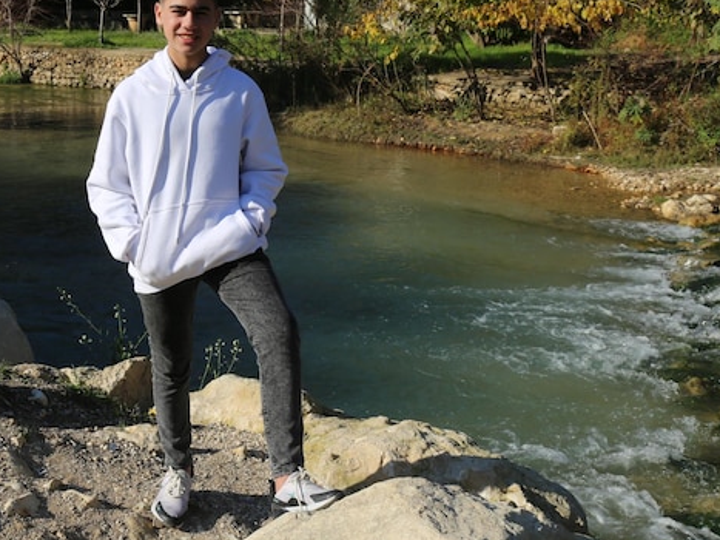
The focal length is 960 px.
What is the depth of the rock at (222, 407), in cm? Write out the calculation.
Endpoints: (189, 403), (261, 403)
Real size ≈ 33.2 cm
Apparent size = 261 - 189 = 72 px
Distance from the camera = focal length * real size / apparent size = 960 * 33.2 / 72 = 442.7 cm
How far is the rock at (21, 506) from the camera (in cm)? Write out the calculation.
Endpoints: (3, 504), (41, 504)
Real size ≈ 12.1 cm
Apparent size = 41 - 3 = 38 px
Distance from the camera = focal length * real size / apparent size = 960 * 12.1 / 38 = 305.7 cm
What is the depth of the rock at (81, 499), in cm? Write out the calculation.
Endpoints: (61, 494), (100, 504)
Real size ≈ 13.5 cm
Apparent size = sqrt((100 - 61)^2 + (504 - 494)^2) = 40 px
Distance from the camera = focal length * real size / apparent size = 960 * 13.5 / 40 = 324.0 cm
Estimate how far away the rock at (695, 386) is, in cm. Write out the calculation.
Endpoints: (678, 386), (707, 386)
Real size ≈ 20.4 cm
Apparent size = 707 - 678 = 29 px
Distance from the camera = focal length * real size / apparent size = 960 * 20.4 / 29 = 675.3 cm
